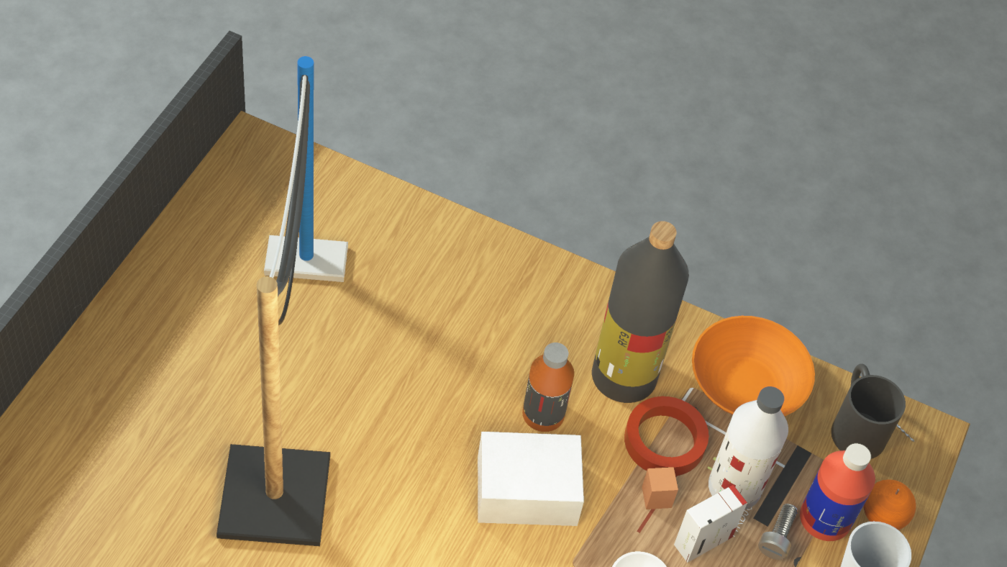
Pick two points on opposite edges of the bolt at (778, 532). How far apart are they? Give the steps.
Real span ≈ 7.2 cm
Endpoints: (769, 557), (790, 504)
Apparent span = √((790 − 769)² + (557 − 504)²) = 57 px
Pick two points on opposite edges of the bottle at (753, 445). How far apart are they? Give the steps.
Real span ≈ 6.7 cm
Endpoints: (725, 434), (778, 455)
Apparent span = √((778 − 725)² + (455 − 434)²) = 57 px
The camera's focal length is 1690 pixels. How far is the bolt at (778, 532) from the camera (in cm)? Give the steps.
Depth = focal length × real span ÷ apparent span = 1690 × 7.2 ÷ 57 = 213.5 cm
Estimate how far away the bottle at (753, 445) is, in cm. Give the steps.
Depth = focal length × real span ÷ apparent span = 1690 × 6.7 ÷ 57 = 198.6 cm
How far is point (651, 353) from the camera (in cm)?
212.7
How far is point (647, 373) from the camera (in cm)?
216.6
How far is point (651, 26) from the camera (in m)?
3.759
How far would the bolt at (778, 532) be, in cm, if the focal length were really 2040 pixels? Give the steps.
Depth = focal length × real span ÷ apparent span = 2040 × 7.2 ÷ 57 = 257.7 cm
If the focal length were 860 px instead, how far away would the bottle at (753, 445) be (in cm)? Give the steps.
Depth = focal length × real span ÷ apparent span = 860 × 6.7 ÷ 57 = 101.1 cm
